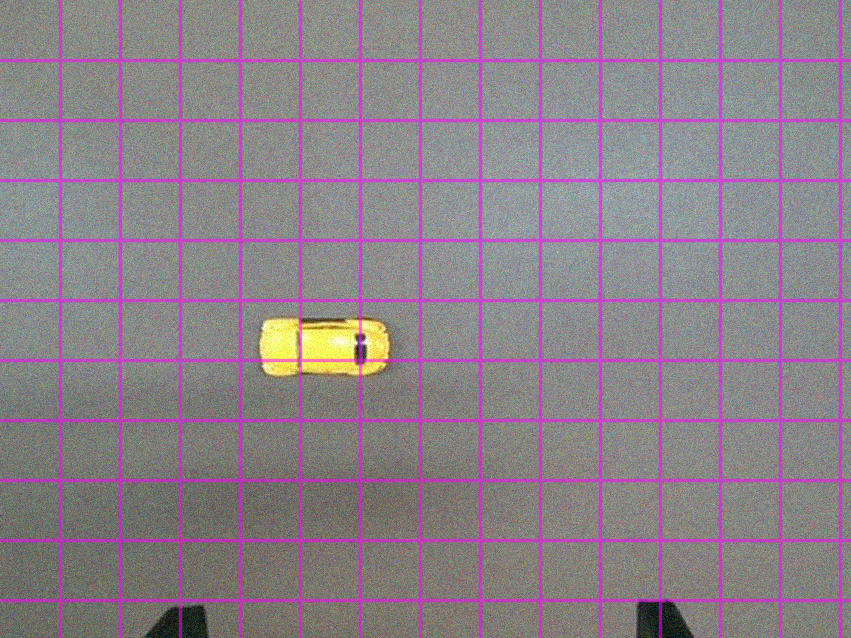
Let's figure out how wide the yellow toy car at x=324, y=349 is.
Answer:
Around 43 millimeters
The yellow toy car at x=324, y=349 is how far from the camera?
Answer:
Around 576 millimeters
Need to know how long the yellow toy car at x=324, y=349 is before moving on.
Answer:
Around 105 millimeters
